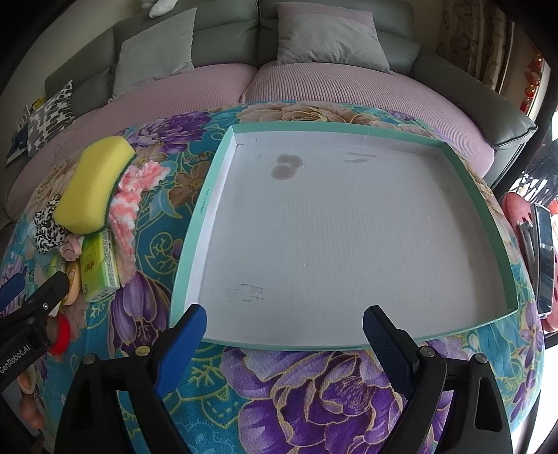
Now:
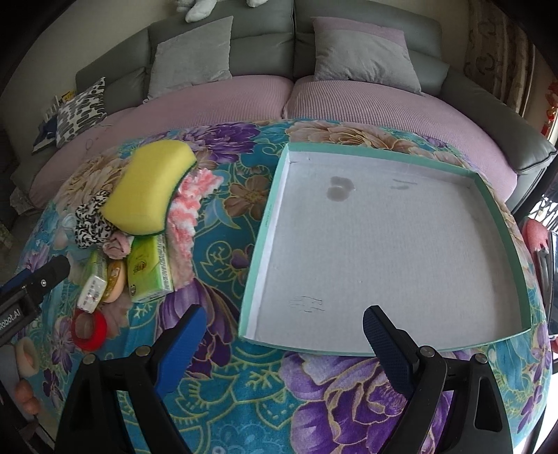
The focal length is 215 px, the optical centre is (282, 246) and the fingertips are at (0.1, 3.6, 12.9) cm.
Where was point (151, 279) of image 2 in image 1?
[98, 277]
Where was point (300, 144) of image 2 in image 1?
[246, 125]
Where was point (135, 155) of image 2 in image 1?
[83, 155]
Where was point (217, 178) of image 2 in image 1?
[164, 170]
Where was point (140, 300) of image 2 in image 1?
[92, 299]
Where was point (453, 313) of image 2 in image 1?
[421, 296]
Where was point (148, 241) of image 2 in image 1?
[95, 239]
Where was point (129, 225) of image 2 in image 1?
[76, 225]
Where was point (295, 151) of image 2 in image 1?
[241, 133]
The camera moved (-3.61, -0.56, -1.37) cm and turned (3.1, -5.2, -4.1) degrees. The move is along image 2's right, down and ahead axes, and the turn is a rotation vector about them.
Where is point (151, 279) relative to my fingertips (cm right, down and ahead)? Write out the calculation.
In image 1: (98, 277)
Lens distortion: too large to triangulate
Estimated depth ≈ 16.4 cm
Right of the camera ≈ -11.7 cm
Down from the camera ≈ 2.9 cm
From the fingertips = (right, down, depth) − fingertips = (-11.7, 2.9, 16.4) − (0.1, 3.6, 12.9) = (-11.8, -0.7, 3.5) cm
Between the fingers? no
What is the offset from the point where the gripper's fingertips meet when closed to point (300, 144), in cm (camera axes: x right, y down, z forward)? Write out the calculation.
In image 1: (246, 125)
Lens distortion: too large to triangulate
Estimated depth ≈ 25.0 cm
Right of the camera ≈ 2.2 cm
Down from the camera ≈ -12.9 cm
From the fingertips = (right, down, depth) − fingertips = (2.2, -12.9, 25.0) − (0.1, 3.6, 12.9) = (2.1, -16.5, 12.1) cm
Between the fingers? no
